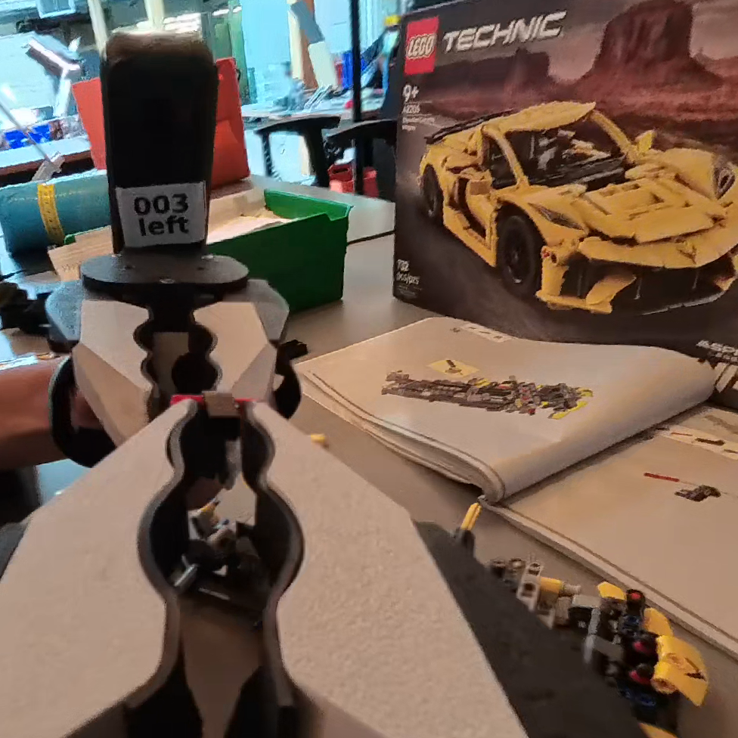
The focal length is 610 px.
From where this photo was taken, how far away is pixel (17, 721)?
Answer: about 54 millimetres
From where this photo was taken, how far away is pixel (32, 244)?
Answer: about 1134 millimetres
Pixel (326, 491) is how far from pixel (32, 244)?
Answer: about 1250 millimetres
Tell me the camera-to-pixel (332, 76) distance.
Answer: about 3762 millimetres
